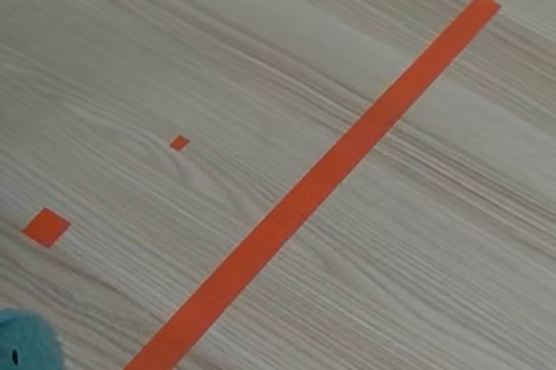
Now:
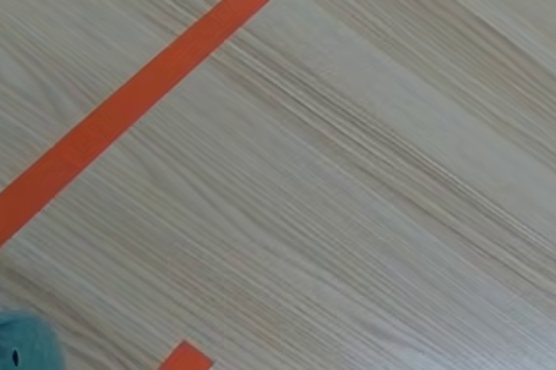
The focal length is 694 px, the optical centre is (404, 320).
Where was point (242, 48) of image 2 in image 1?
[402, 138]
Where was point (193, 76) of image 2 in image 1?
[359, 169]
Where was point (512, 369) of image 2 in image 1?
out of view
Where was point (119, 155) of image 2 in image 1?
[296, 249]
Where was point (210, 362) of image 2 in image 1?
out of view
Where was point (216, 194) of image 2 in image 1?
[386, 278]
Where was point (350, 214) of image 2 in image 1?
[517, 288]
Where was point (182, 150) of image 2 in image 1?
[353, 239]
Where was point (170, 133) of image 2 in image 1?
[341, 224]
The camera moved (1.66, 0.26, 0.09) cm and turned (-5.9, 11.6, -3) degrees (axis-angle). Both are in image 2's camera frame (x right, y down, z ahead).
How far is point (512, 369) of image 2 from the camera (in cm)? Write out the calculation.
Match in image 1: out of view, so can't triangulate
Depth by eye ~ 39.4 cm
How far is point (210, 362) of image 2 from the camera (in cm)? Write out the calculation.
Match in image 1: out of view, so can't triangulate
Depth by eye ~ 34.1 cm
